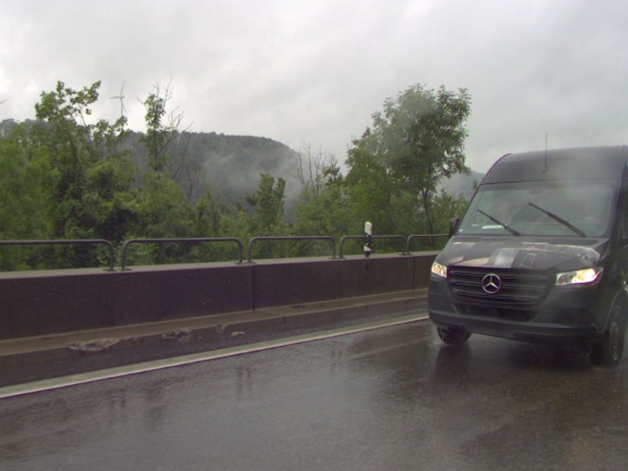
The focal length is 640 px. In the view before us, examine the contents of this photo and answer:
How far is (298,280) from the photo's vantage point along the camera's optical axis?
10.9 metres

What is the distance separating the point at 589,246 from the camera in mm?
7725

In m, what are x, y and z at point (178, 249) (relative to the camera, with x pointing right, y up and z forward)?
(-3.62, -0.37, 16.75)

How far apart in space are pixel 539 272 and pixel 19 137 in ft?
31.0

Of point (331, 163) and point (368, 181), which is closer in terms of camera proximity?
point (368, 181)

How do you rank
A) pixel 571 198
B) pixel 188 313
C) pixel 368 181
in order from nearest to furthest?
1. pixel 188 313
2. pixel 571 198
3. pixel 368 181

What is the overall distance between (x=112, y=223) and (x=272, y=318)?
26.3 feet

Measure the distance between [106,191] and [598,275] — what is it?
1286 cm

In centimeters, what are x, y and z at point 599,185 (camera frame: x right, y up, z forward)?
(376, 66, 956)

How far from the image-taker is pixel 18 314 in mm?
6901

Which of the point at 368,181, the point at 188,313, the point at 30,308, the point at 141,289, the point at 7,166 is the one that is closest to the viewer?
the point at 30,308

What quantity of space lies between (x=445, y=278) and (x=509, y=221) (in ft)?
6.01

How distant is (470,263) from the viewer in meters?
8.16

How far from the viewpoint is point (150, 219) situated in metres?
15.7

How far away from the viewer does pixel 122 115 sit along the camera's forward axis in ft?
71.1

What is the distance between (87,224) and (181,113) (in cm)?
803

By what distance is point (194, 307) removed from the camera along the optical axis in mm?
9075

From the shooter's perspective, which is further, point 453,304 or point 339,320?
point 339,320

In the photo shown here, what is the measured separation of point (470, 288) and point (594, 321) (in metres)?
1.26

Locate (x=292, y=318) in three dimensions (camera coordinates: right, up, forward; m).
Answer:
(-0.35, -1.22, 9.82)

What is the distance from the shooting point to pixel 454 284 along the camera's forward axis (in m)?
8.19

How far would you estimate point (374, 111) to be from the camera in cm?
2538

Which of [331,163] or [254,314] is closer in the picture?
[254,314]
